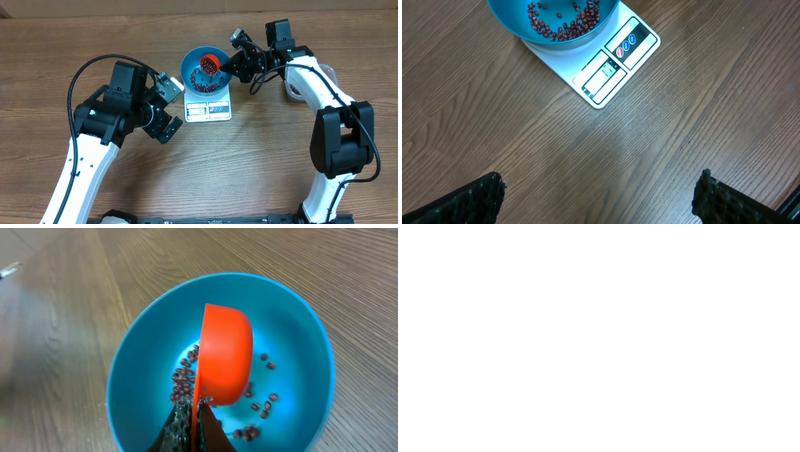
### Give me the depth of the beans near (183,382).
(A) 0.367 m
(B) 0.120 m
(C) 0.210 m
(C)

### Could you estimate how far the scoop near (227,352) is from the camera?
(A) 0.104 m
(B) 0.182 m
(C) 0.560 m
(D) 0.319 m
(A)

### So how far away from us is the surface at (16,338) in this picture?
(A) 0.475 m
(B) 0.802 m
(C) 1.353 m
(A)

### How much distance separates the camera from the bowl near (292,346)?
(A) 0.167 m
(B) 0.107 m
(A)

### From this vantage point, how far off is the surface at (307,310)?
(A) 0.259 m
(B) 0.363 m
(C) 0.185 m
(D) 0.132 m
(D)

